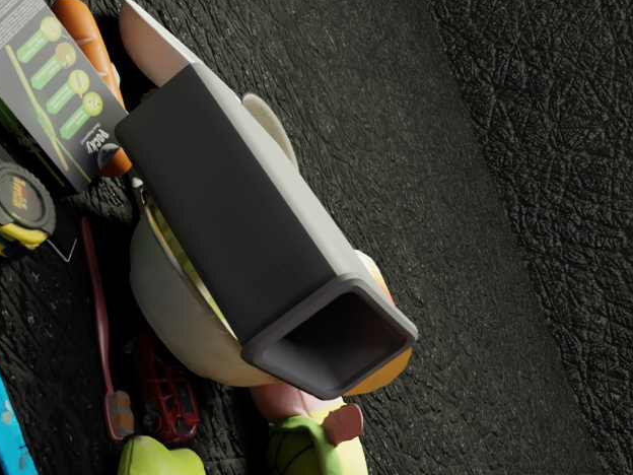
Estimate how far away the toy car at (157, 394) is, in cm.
71.8
